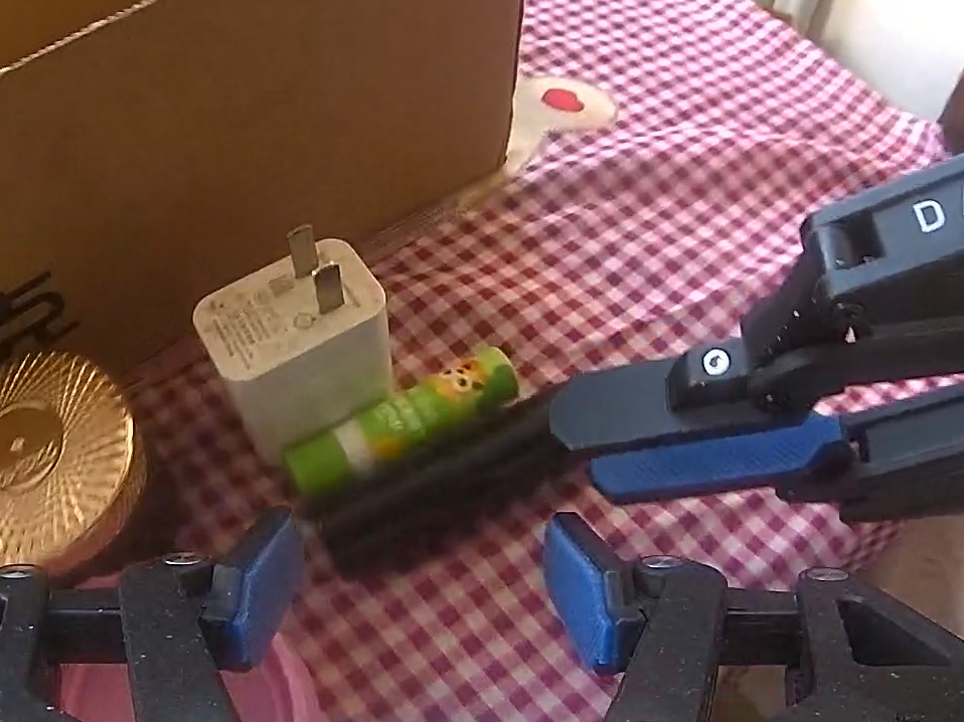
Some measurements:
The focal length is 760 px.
Sliding the brown cardboard box at 59,92 over to the gold-lidded jar at 37,474 would move it in the image in this vertical direction: down.
The brown cardboard box at 59,92 is placed, relative to the white wall charger at 295,337, to the left in this shot.
The gold-lidded jar at 37,474 lies, in relation to the white wall charger at 295,337, on the left side of it in the image.
In image terms, the vertical direction the brown cardboard box at 59,92 must move to reach the white wall charger at 295,337 is down.
